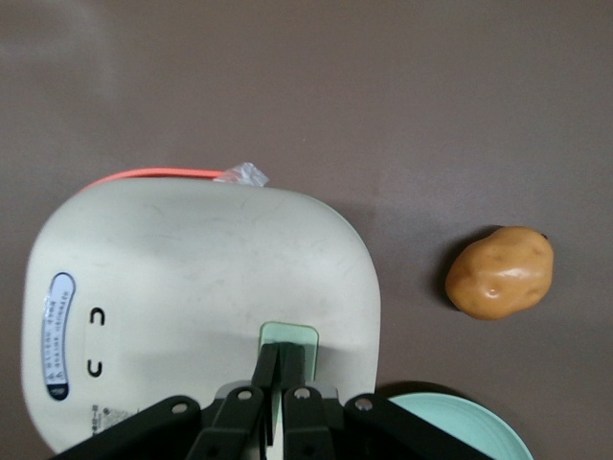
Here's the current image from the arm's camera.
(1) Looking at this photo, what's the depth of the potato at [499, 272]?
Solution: That's 28.4 cm.
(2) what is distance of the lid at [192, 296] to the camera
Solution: I'd say 17.0 cm.
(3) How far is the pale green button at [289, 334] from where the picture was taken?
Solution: I'd estimate 16.7 cm.
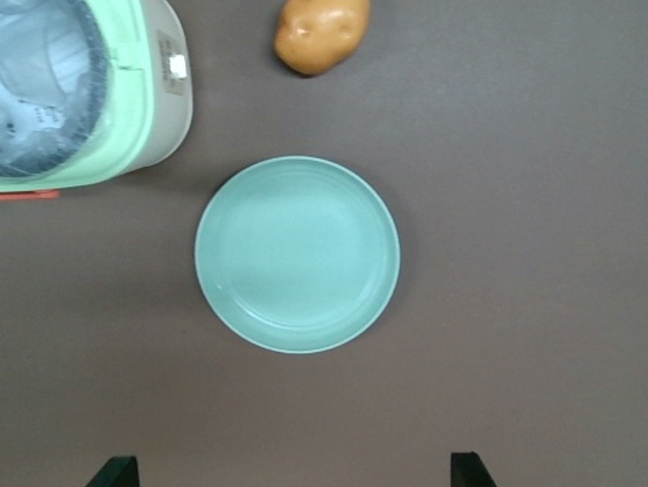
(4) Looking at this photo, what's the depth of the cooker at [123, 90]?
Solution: That's 33.3 cm.
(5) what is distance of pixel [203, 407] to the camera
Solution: I'd say 57.1 cm.
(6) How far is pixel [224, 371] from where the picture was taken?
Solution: I'd estimate 56.1 cm.
